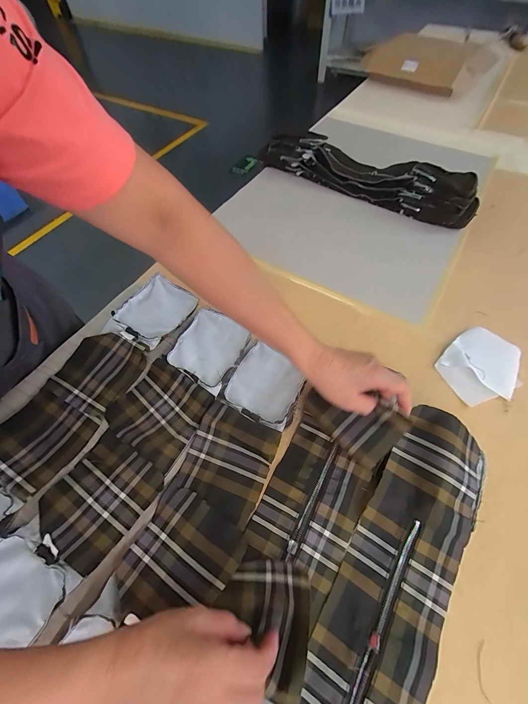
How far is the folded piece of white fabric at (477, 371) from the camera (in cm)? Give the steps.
Endpoints: (434, 366), (519, 366)
Physical size ≈ 14.3 cm
Size in the image = 519 - 434 = 85 px
Focal length ≈ 290 px
Distance = focal length · physical size / size in the image = 290 · 14.3 / 85 = 48.8 cm
